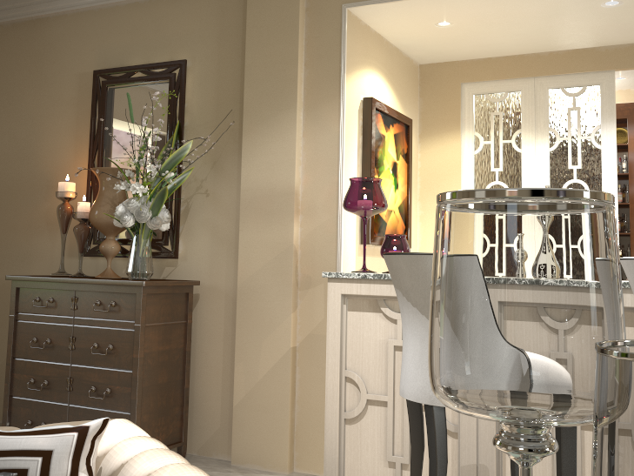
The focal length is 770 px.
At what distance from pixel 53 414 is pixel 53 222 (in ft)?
3.66

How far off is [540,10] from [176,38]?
5.82 ft

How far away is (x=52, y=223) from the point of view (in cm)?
414

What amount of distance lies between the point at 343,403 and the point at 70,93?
7.73 feet

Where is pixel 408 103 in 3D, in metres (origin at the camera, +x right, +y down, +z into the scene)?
(0.51, -0.75, 4.24)

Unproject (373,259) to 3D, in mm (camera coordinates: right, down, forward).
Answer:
(272, 103, 3762)

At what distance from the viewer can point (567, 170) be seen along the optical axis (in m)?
4.07

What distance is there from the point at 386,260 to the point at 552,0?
68.3 inches

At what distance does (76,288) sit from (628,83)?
12.6 ft

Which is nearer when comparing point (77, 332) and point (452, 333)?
point (452, 333)

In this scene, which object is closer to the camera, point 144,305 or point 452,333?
point 452,333

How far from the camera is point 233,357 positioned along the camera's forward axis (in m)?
3.61

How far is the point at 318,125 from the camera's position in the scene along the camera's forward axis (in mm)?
3475

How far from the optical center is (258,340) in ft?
11.5

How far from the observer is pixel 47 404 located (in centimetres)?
351

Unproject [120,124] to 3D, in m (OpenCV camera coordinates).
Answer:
(-1.03, -0.60, 3.97)

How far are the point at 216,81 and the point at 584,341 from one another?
3.04 m

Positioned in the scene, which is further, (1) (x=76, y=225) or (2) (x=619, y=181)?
(2) (x=619, y=181)

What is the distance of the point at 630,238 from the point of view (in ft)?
17.4

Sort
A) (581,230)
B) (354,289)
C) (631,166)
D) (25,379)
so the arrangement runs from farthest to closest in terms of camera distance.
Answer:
(631,166)
(25,379)
(354,289)
(581,230)

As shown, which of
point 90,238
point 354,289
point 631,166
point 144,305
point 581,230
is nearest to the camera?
point 581,230

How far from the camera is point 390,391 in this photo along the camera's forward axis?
2.84 meters

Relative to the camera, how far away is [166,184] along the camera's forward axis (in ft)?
11.2
